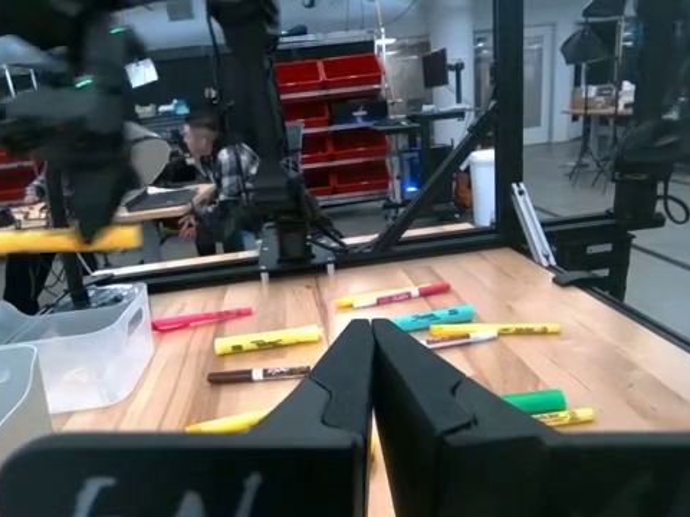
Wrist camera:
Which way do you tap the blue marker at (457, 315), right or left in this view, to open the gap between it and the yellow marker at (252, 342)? Right.
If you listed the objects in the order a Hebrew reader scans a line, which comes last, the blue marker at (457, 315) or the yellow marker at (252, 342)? The yellow marker.
